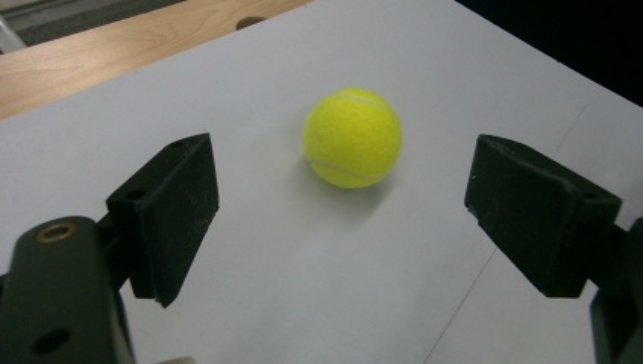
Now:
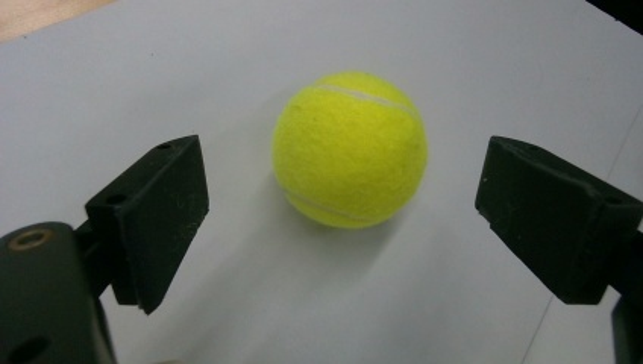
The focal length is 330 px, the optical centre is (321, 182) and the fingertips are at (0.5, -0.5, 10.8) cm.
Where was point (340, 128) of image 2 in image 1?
[347, 117]
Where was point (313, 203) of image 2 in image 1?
[330, 165]
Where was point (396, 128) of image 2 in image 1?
[380, 117]
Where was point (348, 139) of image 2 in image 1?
[352, 123]
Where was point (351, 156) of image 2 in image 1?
[353, 133]
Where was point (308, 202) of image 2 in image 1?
[327, 165]
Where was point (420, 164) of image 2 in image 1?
[397, 141]
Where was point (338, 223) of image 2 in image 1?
[346, 180]
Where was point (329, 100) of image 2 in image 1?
[341, 102]
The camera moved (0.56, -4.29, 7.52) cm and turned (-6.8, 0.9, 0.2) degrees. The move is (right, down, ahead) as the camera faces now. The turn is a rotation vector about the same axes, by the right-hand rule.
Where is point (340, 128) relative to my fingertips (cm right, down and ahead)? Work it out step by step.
In image 1: (347, 117)
Lens distortion: small
With the camera's turn undone = (347, 117) rotated by (6.8, -0.9, -0.2) degrees = (342, 75)
Parallax in y = 75 − 128 = -53 px
Pixels from centre = 75 − 182 = -107 px
Depth = (focal length × move down − pixels from centre × move ahead) ÷ parallax = (330 × (-4.29) − (-107) × 7.52) ÷ (-53) = (-1415.7 − (-804.64)) ÷ (-53) = -611.06 ÷ (-53) = 11.5 cm
Right of the camera = (x − centre x) × depth ÷ focal length = (340 − 321) × 11.5 ÷ 330 = 0.7 cm
Down from the camera = (y − centre y) × depth ÷ focal length = (128 − 182) × 11.5 ÷ 330 = -1.9 cm
Offset = (right, down, depth) − fingertips = (0.7, -1.9, 11.5) − (0.5, -0.5, 10.8) = (0.2, -1.4, 0.7) cm
Between the fingers? maybe
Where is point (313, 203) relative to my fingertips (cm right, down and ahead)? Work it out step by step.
In image 1: (330, 165)
Lens distortion: small
With the camera's turn undone = (330, 165) rotated by (6.8, -0.9, -0.2) degrees = (325, 125)
Parallax in y = 125 − 203 = -78 px
Pixels from centre = 125 − 182 = -57 px
Depth = (focal length × move down − pixels from centre × move ahead) ÷ parallax = (330 × (-4.29) − (-57) × 7.52) ÷ (-78) = (-1415.7 − (-428.64)) ÷ (-78) = -987.06 ÷ (-78) = 12.7 cm
Right of the camera = (x − centre x) × depth ÷ focal length = (313 − 321) × 12.7 ÷ 330 = -0.3 cm
Down from the camera = (y − centre y) × depth ÷ focal length = (203 − 182) × 12.7 ÷ 330 = 0.8 cm
Offset = (right, down, depth) − fingertips = (-0.3, 0.8, 12.7) − (0.5, -0.5, 10.8) = (-0.8, 1.3, 1.9) cm
Between the fingers? no
